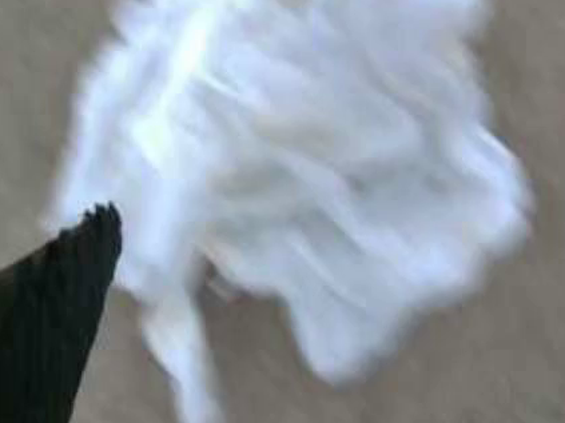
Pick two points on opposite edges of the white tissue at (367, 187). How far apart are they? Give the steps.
Actual size ≈ 11.7 cm
Edges: (77, 98), (525, 236)
Size in pixels = √((525 - 77)² + (236 - 98)²) = 469 px
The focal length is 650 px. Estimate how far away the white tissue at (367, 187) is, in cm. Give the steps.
Distance from the camera = focal length × actual size / size in pixels = 650 × 11.7 / 469 = 16.2 cm
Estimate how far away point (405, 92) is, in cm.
14.4
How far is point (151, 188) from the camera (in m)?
0.160
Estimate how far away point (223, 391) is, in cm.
18.0
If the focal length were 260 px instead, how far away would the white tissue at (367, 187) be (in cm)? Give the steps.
Distance from the camera = focal length × actual size / size in pixels = 260 × 11.7 / 469 = 6.5 cm
